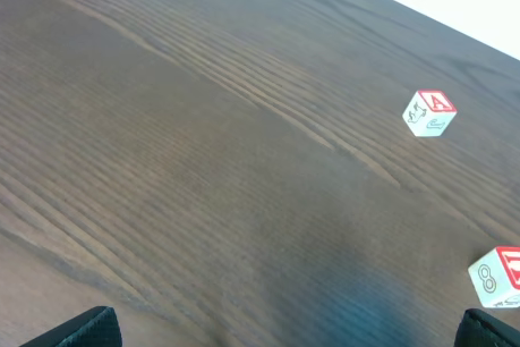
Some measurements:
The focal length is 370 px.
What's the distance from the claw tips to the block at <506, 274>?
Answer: 0.196 meters
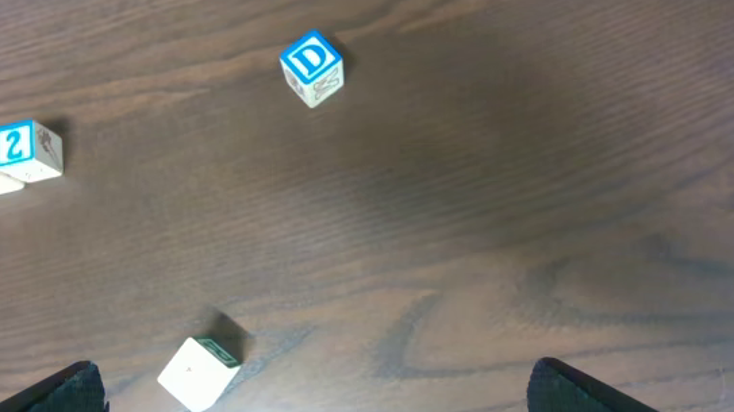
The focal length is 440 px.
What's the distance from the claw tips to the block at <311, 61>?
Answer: 0.231 meters
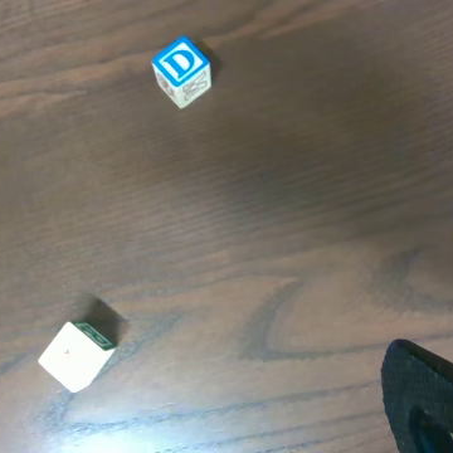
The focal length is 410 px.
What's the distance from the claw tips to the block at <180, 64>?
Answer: 0.231 meters
